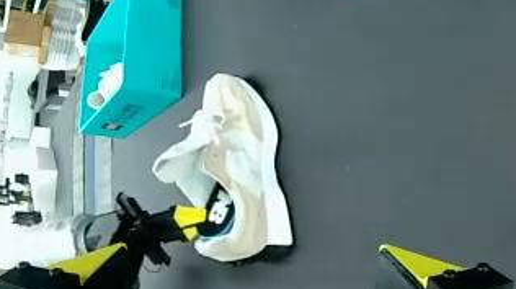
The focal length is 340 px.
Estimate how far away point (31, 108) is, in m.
4.10
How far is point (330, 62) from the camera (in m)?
0.43
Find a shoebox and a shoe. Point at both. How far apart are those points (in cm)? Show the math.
Shoebox: pixel (136, 35), depth ≈ 67.2 cm
Shoe: pixel (222, 165), depth ≈ 43.1 cm
Gap across the image ≈ 31.8 cm
Depth gap = 67.2 - 43.1 = 24.1 cm
Distance = √(gap across the image² + depth gap²) = √(31.8² + 24.1²) = 39.9 cm
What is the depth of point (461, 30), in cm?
30.4
